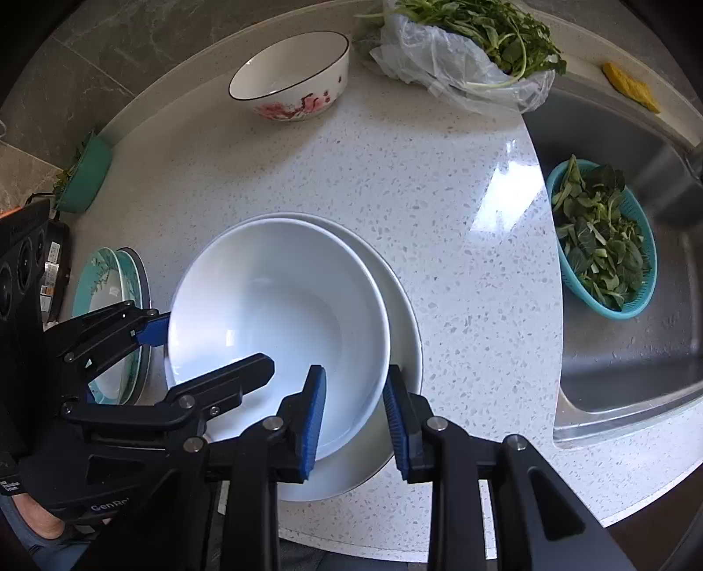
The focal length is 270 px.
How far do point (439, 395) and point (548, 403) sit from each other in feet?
0.273

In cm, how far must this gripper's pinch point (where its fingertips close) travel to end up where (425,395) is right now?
6.1

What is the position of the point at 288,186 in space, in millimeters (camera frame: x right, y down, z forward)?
(-51, -93, 201)

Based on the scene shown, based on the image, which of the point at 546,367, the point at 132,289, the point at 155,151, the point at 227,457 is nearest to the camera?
the point at 227,457

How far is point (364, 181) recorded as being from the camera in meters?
0.186

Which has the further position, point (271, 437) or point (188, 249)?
point (188, 249)

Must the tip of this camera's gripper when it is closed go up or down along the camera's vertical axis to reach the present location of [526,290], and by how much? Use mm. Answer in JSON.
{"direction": "up", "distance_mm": 44}

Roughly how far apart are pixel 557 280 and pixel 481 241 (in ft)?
0.210

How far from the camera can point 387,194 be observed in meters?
0.181

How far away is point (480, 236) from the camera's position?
16.3cm

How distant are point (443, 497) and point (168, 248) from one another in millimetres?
295

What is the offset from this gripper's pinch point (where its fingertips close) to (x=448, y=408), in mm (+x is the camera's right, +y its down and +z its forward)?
(62, 33, 26)

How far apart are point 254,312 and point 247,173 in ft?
0.482

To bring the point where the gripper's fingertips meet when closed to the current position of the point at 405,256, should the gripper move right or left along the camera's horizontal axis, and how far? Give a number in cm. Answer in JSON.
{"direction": "right", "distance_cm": 3.4}

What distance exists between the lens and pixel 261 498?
0.047 m

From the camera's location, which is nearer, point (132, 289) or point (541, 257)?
point (541, 257)

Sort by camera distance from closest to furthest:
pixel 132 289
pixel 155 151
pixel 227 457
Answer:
pixel 227 457
pixel 132 289
pixel 155 151

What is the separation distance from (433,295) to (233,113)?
29.4cm

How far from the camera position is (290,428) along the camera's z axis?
0.243ft

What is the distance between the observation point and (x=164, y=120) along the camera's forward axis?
0.926 ft

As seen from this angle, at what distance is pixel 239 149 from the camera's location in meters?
0.221

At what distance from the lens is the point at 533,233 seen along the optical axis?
154mm

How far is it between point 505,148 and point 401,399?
20.2 centimetres

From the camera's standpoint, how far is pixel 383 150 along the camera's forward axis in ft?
0.609

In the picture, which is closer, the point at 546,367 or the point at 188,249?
the point at 546,367

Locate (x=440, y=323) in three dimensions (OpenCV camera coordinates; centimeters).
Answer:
(5.6, 1.4, 16.3)

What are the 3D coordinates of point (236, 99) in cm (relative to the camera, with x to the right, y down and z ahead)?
(-9.2, -16.1, 15.5)
